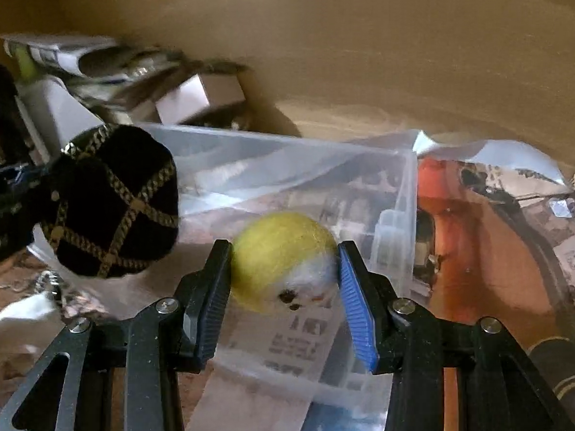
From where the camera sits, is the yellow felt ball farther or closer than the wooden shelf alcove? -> Closer
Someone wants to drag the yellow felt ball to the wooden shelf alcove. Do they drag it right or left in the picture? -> Right
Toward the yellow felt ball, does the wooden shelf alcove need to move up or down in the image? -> Down
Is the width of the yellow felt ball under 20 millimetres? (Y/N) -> N
